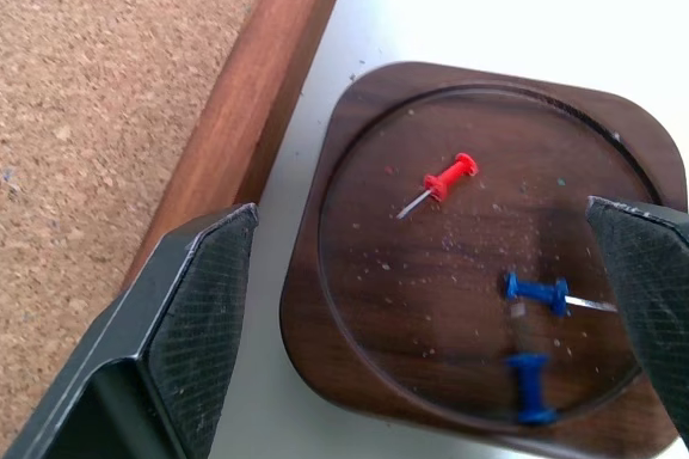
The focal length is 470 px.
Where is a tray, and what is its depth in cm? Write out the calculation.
Position in the image: (352, 122)
Endpoints: (466, 434), (526, 79)
Apparent size = √((526 − 466)² + (434 − 79)²) = 360 px
Physical size ≈ 9.1 cm
Distance from the camera = focal length × physical size ÷ apparent size = 470 × 9.1 ÷ 360 = 11.9 cm
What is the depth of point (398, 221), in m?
0.114
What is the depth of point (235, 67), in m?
0.130
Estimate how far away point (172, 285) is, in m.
0.064
